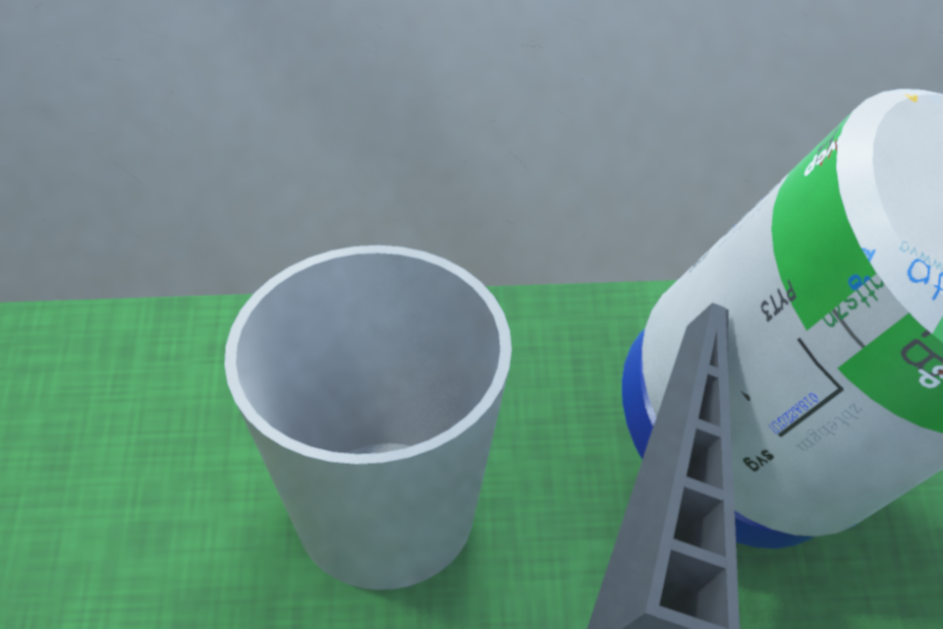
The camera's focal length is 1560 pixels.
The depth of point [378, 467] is 41.3 cm.
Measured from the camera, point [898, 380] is 38.0 cm away.
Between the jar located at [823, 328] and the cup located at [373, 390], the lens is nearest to the jar.
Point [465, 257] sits 91.3 cm from the camera.
